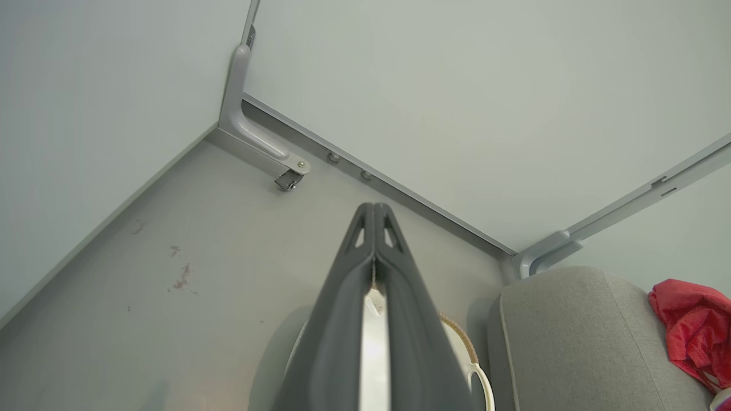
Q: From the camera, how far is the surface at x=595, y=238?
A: Approx. 808 mm
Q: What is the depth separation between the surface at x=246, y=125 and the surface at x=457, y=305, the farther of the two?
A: Approx. 149 mm
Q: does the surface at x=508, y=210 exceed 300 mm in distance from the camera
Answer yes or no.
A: Yes
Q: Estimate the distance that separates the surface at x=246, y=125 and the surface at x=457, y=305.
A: Approx. 681 mm
